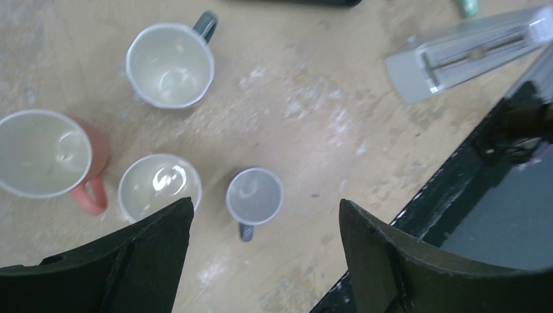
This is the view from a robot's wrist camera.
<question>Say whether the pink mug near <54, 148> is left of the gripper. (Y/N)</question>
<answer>Y</answer>
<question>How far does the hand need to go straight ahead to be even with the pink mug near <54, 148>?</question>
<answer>around 15.6 centimeters</answer>
